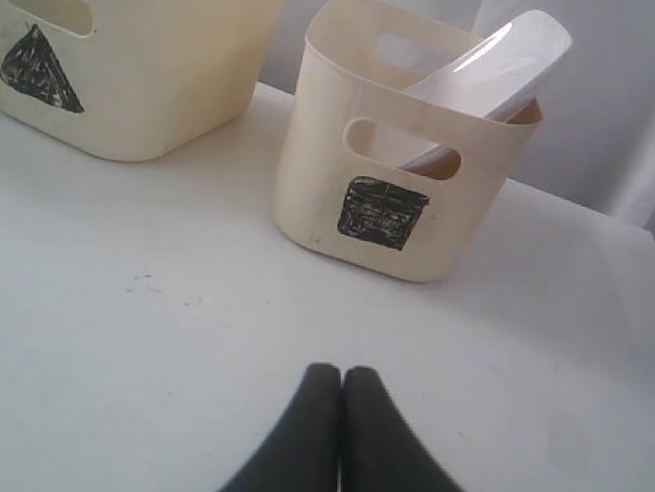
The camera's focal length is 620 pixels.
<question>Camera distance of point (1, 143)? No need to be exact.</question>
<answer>0.49 m</answer>
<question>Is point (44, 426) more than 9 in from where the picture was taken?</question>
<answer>yes</answer>
